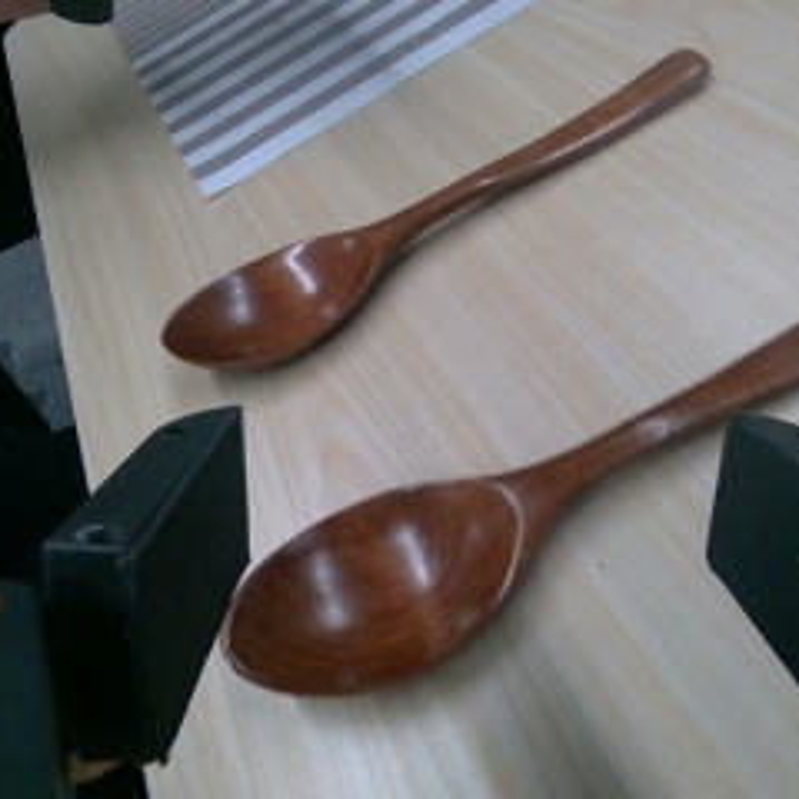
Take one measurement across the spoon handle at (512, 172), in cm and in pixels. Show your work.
Real size ≈ 11.1 cm
Edge pixels: (391, 242), (706, 61)
Size in the image = √((706 − 391)² + (242 − 61)²) = 363 px
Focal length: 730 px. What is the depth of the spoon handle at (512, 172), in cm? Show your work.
Distance = focal length × real size / size in the image = 730 × 11.1 / 363 = 22.3 cm
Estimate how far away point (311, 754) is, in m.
0.15
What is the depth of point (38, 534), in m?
0.31
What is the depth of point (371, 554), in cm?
15.9
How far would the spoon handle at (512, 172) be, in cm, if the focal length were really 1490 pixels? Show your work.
Distance = focal length × real size / size in the image = 1490 × 11.1 / 363 = 45.6 cm
